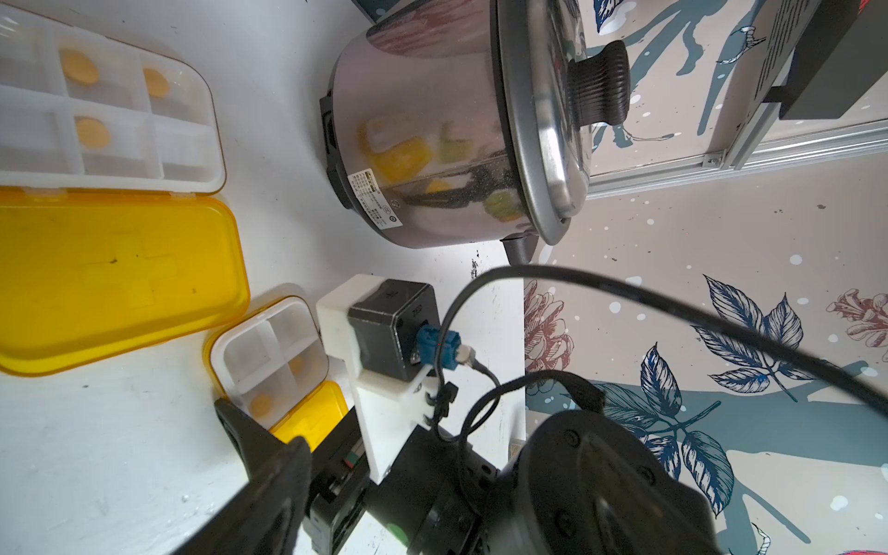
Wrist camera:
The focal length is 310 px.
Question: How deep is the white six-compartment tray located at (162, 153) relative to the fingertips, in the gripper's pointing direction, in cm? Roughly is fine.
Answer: The forward distance from the fingertips along the approach axis to the white six-compartment tray located at (162, 153) is 11 cm.

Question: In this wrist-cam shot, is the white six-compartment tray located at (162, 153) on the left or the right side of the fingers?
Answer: In the photo, the white six-compartment tray located at (162, 153) is found to the left of the gripper.

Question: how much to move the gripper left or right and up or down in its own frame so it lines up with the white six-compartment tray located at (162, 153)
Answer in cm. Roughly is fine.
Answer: Aligning the claw with the white six-compartment tray located at (162, 153) in the gripper frame takes 14 cm left and 7 cm up.

